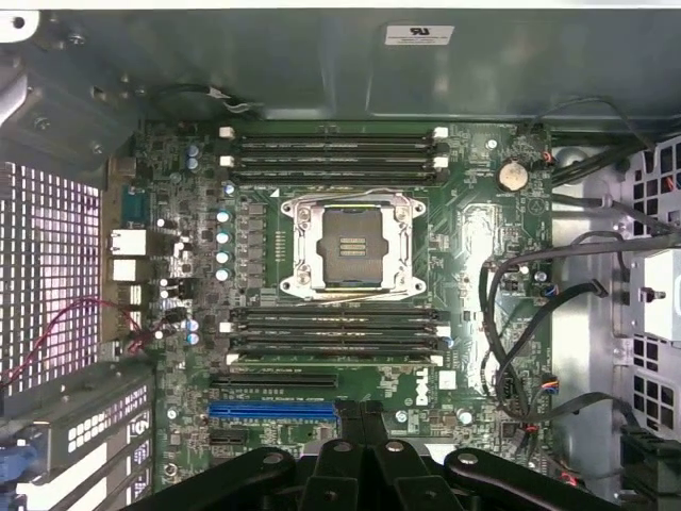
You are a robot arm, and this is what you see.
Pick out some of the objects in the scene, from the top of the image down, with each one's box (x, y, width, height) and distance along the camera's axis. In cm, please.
black cable: [150, 83, 105, 31]; 28.4 cm
black cable: [528, 96, 127, 55]; 28.4 cm
green motherboard: [121, 120, 433, 371]; 30.1 cm
black cable: [552, 141, 94, 46]; 31.6 cm
black RAM slot: [237, 151, 195, 15]; 30.4 cm
black RAM slot: [236, 155, 197, 19]; 30.4 cm
metal CPU socket: [280, 193, 146, 108]; 30.2 cm
black cable: [551, 194, 130, 39]; 28.0 cm
black cable: [478, 264, 51, 150]; 29.5 cm
black cable: [495, 280, 113, 123]; 29.6 cm
black RAM slot: [238, 319, 196, 15]; 30.2 cm
black RAM slot: [230, 336, 216, 20]; 30.2 cm
black RAM slot: [211, 373, 127, 16]; 29.6 cm
blue PCIe slot: [209, 400, 127, 21]; 29.5 cm
black RAM slot: [209, 428, 39, 18]; 30.3 cm

